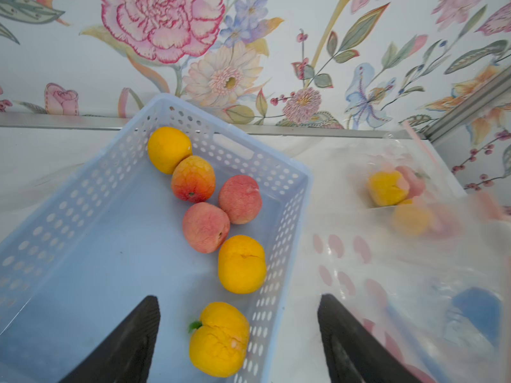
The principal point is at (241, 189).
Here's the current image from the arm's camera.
Relative to the camera, what is the 3D location of the peach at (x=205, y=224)? Give three values in inches along the axes x right, y down, z forward.
Answer:
(-1.6, 1.7, 10.1)
Relative to the camera, where is the lemon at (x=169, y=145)? Axes are x right, y down, z forward; units are inches.
Answer:
(-3.8, -2.1, 11.6)
